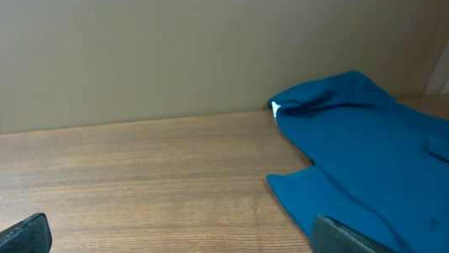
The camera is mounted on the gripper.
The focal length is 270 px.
side shift to align with the blue fabric near <377, 183> = 242 mm right
forward gap from the fingertips along the gripper's pointing direction to the blue fabric near <377, 183> = 212 mm
